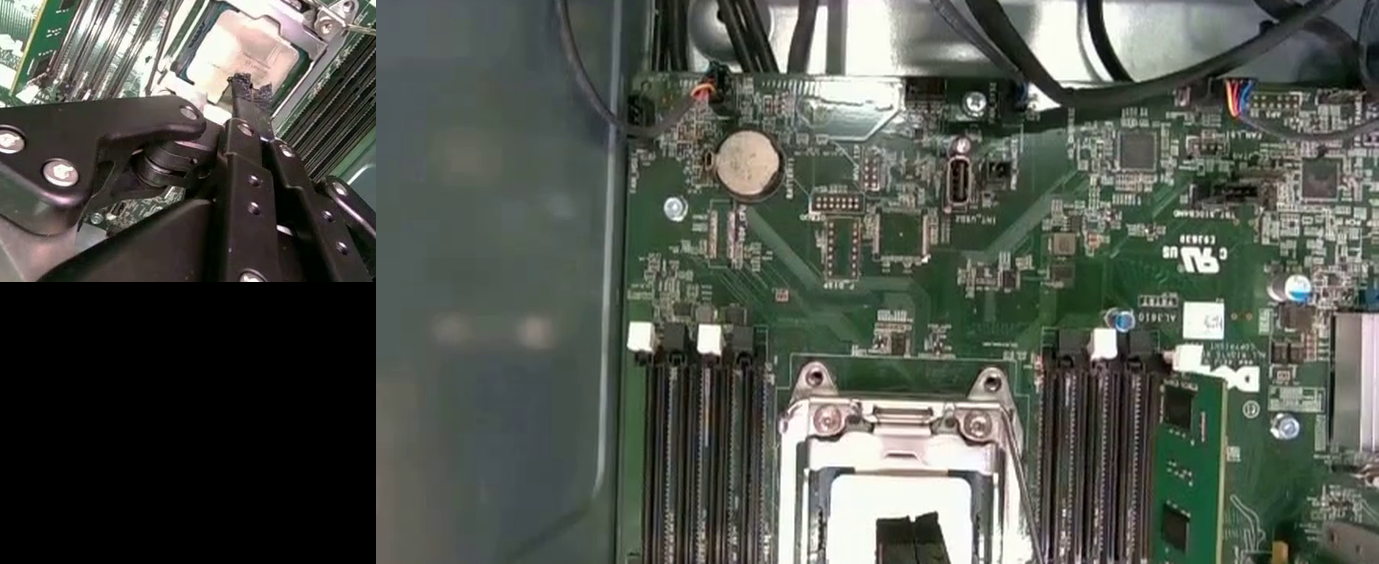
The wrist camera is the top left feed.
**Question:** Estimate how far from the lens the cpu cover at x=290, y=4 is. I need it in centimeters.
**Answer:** I'd say 16.3 cm.

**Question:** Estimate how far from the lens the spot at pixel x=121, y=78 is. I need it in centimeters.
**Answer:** I'd say 19.0 cm.

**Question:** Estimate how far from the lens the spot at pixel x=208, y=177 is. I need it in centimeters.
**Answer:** I'd say 10.8 cm.

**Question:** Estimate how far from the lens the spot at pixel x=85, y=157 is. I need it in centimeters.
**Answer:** I'd say 7.9 cm.

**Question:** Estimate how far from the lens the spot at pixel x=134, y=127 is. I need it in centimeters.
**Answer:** I'd say 9.6 cm.

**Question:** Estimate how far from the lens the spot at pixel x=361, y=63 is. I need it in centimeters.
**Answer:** I'd say 17.9 cm.

